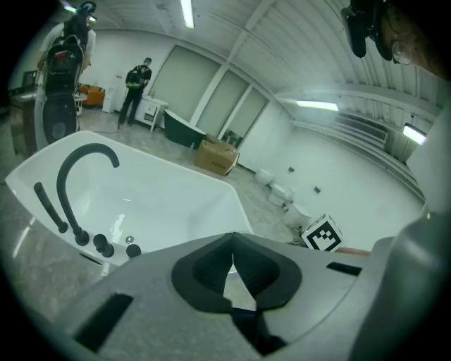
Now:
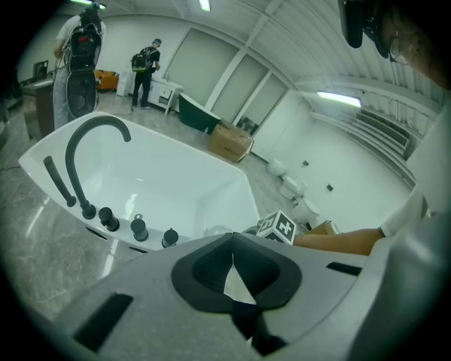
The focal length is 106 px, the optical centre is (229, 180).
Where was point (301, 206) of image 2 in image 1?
[292, 211]
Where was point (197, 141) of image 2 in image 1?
[184, 157]
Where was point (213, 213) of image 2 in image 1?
[206, 229]
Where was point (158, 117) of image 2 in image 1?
[144, 134]
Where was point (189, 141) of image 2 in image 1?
[176, 157]
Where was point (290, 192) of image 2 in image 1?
[280, 199]
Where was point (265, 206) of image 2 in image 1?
[256, 216]
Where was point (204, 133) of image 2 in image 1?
[190, 149]
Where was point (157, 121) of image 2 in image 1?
[143, 139]
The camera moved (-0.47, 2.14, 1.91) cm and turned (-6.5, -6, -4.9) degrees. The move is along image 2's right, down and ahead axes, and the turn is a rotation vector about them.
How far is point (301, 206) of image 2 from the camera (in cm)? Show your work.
In image 1: (292, 211)
Lens distortion: too large to triangulate
Depth by eye: about 206.9 cm
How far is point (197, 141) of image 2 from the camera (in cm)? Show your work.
In image 1: (184, 157)
Lens distortion: small
Corrected for the turn = (184, 157) rotated by (6.5, 6, 4.9) degrees = (198, 142)
Shift in x = 198 - 197 = 1 px, too small to triangulate
Depth by eye: about 222.7 cm
